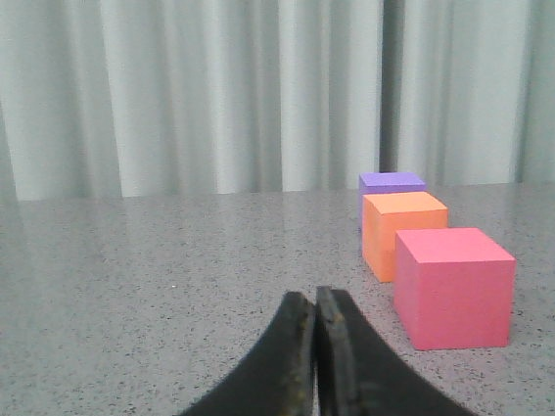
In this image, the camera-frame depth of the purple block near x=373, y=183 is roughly 49.5cm.
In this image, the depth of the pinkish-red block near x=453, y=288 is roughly 29.5cm.
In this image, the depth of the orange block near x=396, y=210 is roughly 39.4cm.
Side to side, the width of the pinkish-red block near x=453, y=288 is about 8.1cm.
